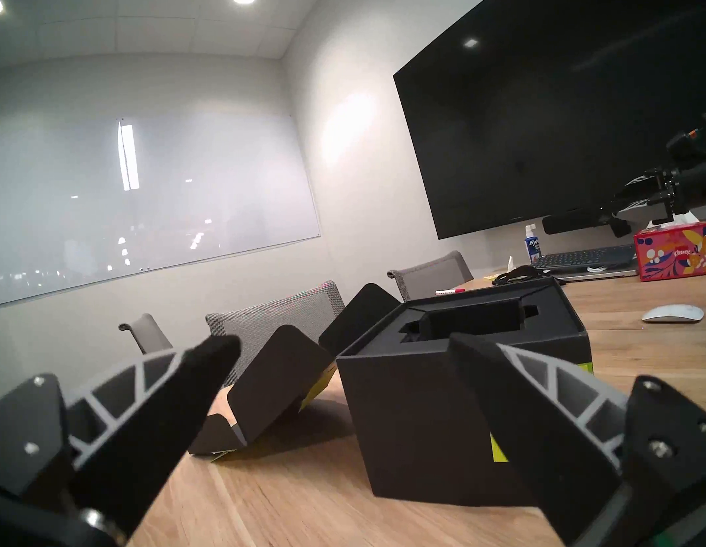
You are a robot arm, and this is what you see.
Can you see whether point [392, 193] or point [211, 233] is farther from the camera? point [211, 233]
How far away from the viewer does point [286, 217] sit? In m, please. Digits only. 2.78
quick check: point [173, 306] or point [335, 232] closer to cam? point [173, 306]
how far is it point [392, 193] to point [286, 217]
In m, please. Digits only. 1.11
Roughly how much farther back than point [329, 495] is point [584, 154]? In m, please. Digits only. 0.71
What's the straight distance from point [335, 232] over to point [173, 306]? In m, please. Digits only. 1.41
